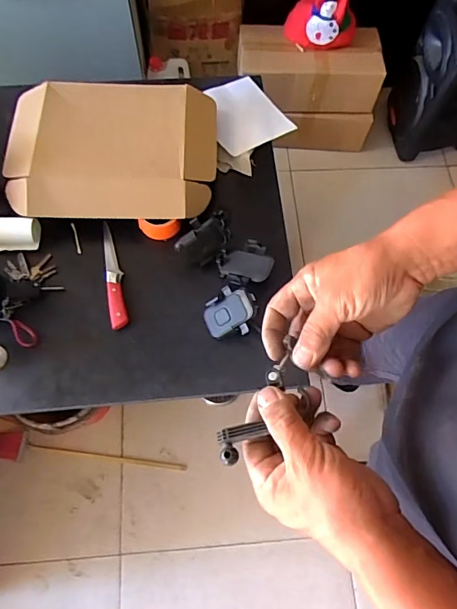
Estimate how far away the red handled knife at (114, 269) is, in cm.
88.8
